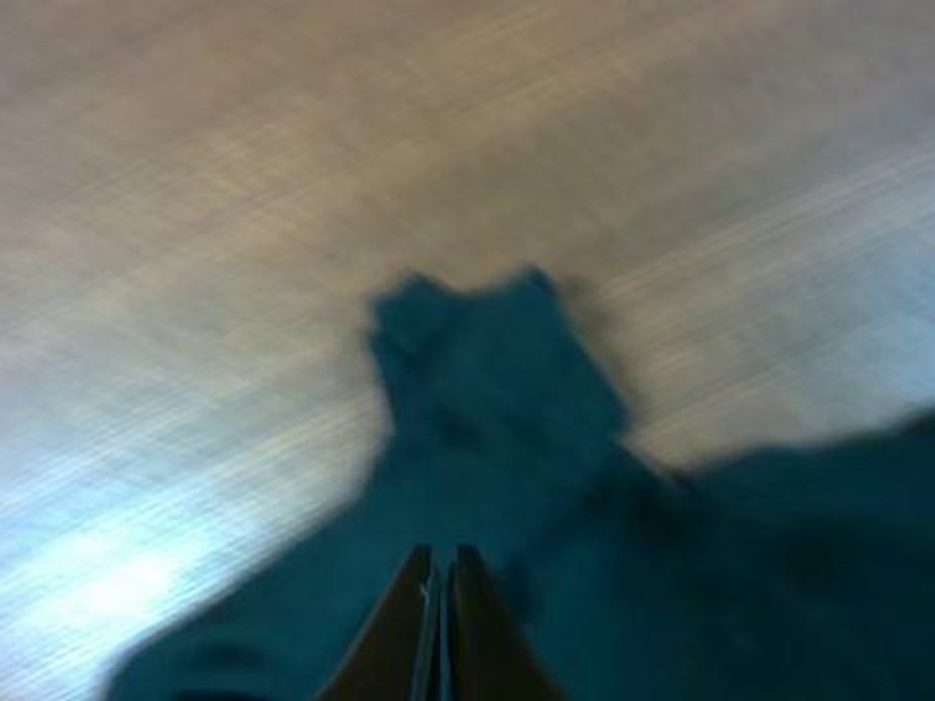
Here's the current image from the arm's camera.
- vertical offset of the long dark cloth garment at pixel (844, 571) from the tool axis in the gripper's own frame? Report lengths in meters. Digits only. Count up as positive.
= -0.041
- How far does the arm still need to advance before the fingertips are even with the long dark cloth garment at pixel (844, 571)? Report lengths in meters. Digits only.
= 0.041
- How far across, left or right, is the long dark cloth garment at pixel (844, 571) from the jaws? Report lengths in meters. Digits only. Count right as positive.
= 0.096
